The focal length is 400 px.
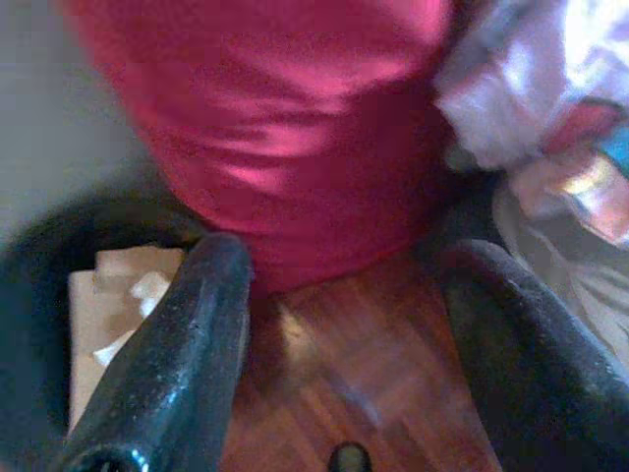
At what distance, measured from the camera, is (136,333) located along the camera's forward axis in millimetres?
65

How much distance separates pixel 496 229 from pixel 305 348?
1.222 ft

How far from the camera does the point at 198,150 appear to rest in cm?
36.6

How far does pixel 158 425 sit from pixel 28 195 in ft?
1.581

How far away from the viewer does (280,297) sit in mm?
729

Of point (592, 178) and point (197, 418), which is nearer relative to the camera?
point (197, 418)

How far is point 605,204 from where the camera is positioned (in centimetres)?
30.8

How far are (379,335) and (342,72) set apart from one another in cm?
50.1

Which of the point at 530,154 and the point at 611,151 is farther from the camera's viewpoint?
the point at 530,154

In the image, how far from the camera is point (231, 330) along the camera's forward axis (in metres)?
0.077

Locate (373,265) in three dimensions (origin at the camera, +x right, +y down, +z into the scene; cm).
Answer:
(11.5, 5.9, 74.8)

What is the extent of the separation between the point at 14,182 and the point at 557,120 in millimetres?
523

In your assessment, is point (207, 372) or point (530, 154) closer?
point (207, 372)

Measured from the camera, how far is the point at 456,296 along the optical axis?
0.094m

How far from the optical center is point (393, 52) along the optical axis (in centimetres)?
31.5

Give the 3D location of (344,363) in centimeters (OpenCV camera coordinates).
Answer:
(5.4, 22.1, 67.9)

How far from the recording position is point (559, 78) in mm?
316

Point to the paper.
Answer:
(119,296)
